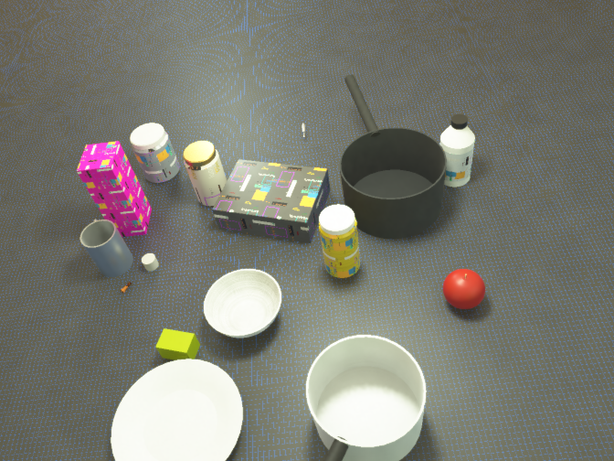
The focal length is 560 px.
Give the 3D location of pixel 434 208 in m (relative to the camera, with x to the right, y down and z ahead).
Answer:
(0.241, -0.043, 1.080)

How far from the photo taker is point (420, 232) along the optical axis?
1.10 metres

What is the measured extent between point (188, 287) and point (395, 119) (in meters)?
0.63

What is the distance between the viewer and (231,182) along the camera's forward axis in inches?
46.20

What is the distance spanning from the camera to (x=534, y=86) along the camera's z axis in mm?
1349

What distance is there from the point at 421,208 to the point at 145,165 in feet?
2.03

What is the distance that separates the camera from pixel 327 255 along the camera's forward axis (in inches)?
39.96

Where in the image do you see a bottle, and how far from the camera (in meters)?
[458,151], 1.099 meters

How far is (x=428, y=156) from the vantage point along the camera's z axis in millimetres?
1146

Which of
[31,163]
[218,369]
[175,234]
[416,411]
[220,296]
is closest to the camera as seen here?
[416,411]

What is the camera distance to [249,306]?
103.5 cm

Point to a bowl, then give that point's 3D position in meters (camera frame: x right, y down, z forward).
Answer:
(242,303), at (-0.120, 0.135, 1.042)

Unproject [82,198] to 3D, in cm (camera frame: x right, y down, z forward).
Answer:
(-52.9, -7.7, 129.8)

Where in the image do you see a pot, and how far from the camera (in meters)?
[391, 176], 1.208 meters

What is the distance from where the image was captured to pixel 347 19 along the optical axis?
5.451 ft

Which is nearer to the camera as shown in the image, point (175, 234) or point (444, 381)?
point (444, 381)

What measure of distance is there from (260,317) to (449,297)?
0.33m

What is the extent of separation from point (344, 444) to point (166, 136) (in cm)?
78.6

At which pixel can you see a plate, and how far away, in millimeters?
(178, 414), 912 millimeters

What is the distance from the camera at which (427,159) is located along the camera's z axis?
115.4 centimetres
